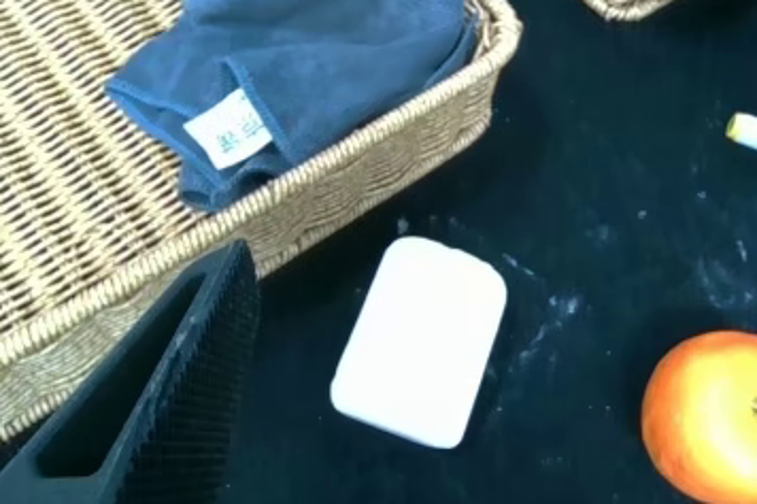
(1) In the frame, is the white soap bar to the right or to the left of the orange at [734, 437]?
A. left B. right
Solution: A. left
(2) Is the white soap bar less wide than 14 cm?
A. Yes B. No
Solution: A. Yes
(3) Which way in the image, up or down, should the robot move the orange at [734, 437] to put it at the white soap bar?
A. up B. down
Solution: A. up
